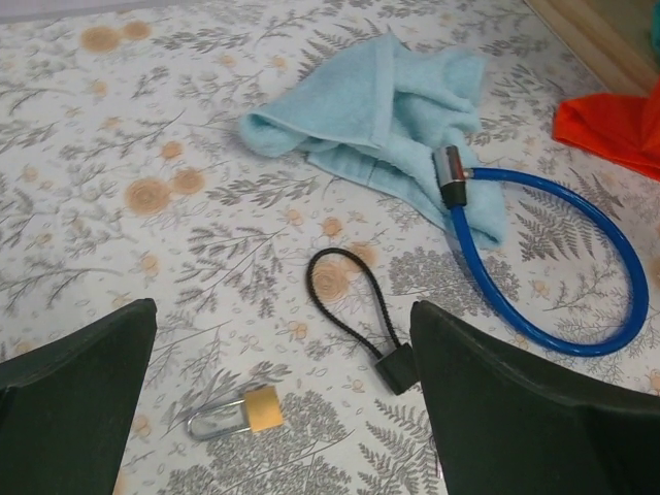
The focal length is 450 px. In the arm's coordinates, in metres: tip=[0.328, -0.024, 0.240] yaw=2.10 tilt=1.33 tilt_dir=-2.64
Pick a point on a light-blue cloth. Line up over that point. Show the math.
Light-blue cloth: pixel (383, 103)
Where the gripper would land: (250, 398)
Error right in the image ≈ 0.114 m
Error up in the image ≈ 0.270 m
Image right, in the arm's axes = (cos(yaw), sin(yaw)) = (cos(2.10), sin(2.10)) = (-0.505, 0.863)
Image up, in the arm's axes = (-sin(yaw), cos(yaw)) = (-0.863, -0.505)
Move = error right × image right + error up × image up = 0.114 × (-0.505, 0.863) + 0.270 × (-0.863, -0.505) = (-0.291, -0.038) m
Target = tip + move = (0.328, -0.024) + (-0.291, -0.038) = (0.037, -0.062) m
Distance to move = √((-0.291)² + (-0.038)²) = 0.293 m
Lined up to begin with (within 0.02 m)? 0.293 ≥ 0.02, so no
